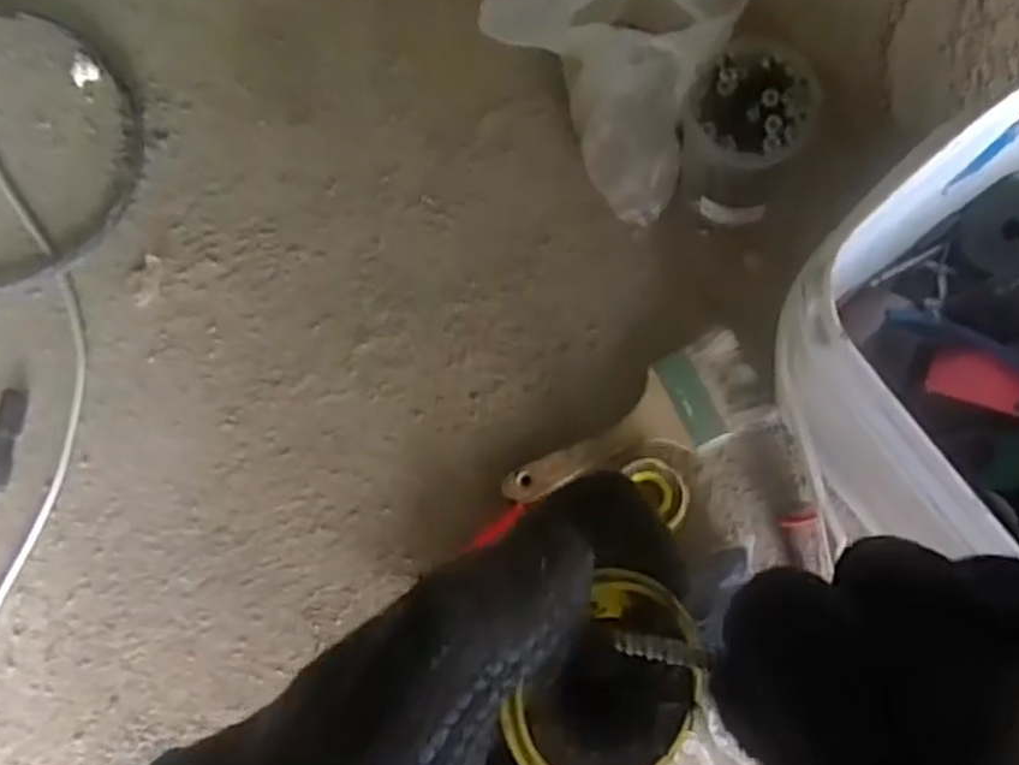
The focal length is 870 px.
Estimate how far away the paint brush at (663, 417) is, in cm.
64.2
